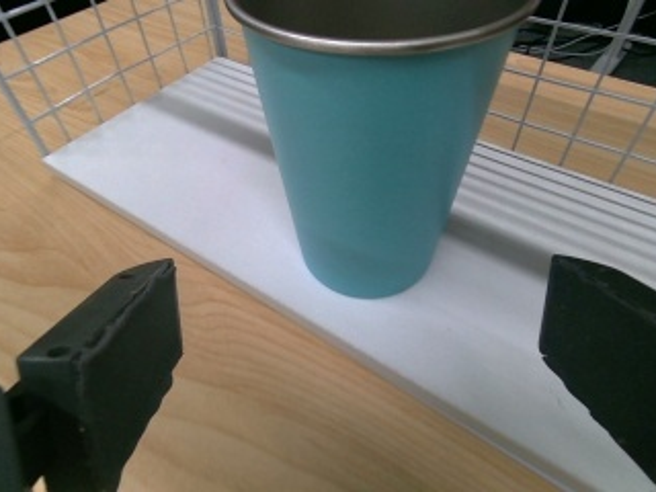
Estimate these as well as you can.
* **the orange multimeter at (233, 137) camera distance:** no orange multimeter in view
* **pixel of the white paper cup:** no white paper cup visible
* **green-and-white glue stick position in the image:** no green-and-white glue stick in this image
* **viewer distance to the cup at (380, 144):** 0.126 m
